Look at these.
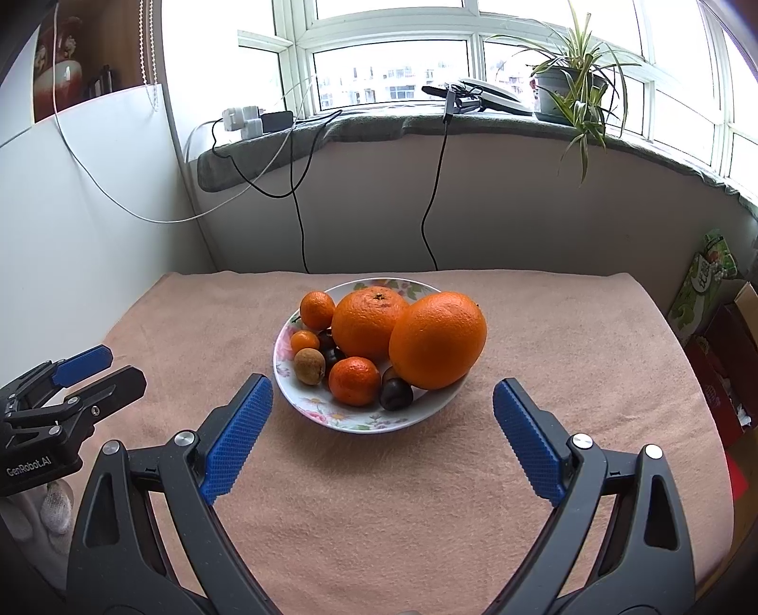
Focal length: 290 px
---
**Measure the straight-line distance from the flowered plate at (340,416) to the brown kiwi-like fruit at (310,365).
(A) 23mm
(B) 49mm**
(B)

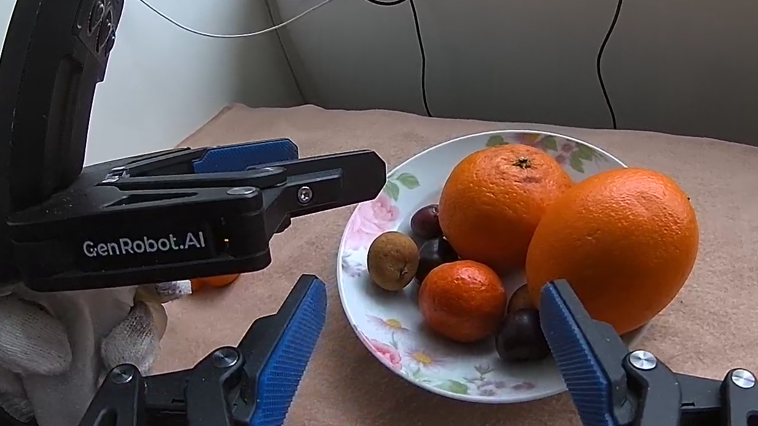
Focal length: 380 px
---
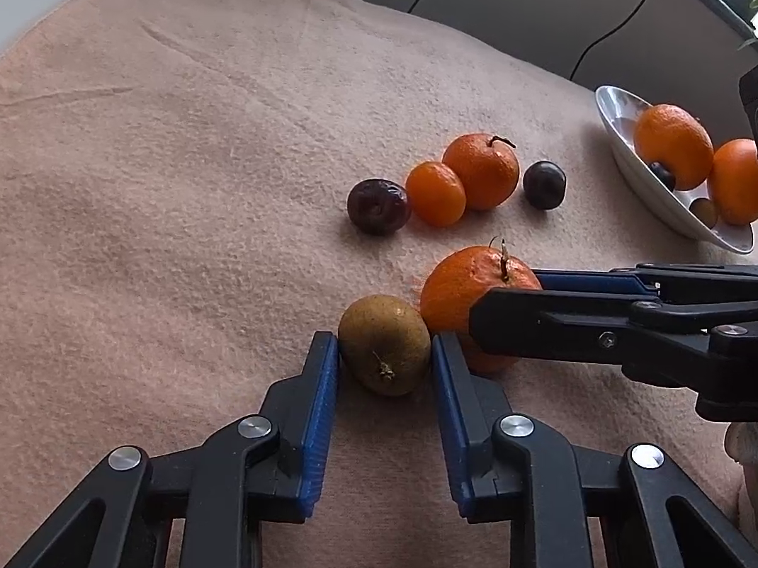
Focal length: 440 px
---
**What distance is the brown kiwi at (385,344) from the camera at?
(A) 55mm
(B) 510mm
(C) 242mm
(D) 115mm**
(D)

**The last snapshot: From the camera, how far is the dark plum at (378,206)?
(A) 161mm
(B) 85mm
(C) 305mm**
(A)

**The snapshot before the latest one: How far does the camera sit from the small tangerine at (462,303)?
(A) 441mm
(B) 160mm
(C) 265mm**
(B)

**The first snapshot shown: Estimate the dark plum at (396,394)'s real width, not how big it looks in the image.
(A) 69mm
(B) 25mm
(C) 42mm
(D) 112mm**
(B)

